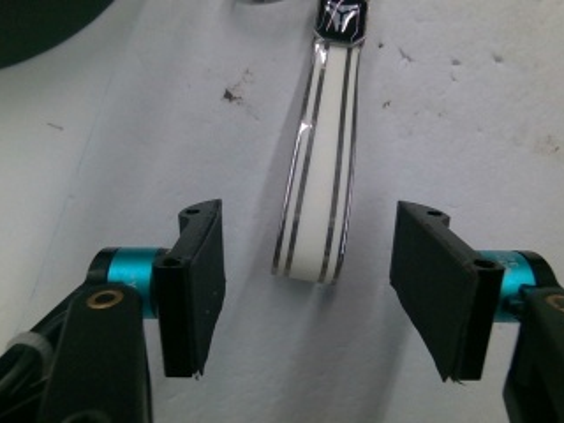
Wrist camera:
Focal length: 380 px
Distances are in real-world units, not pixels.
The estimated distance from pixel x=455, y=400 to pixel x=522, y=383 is 5.8 cm.
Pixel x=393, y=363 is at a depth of 11.7 cm.
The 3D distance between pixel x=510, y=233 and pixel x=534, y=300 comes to 6.3 cm.
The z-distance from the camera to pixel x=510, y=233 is 12.2 cm.
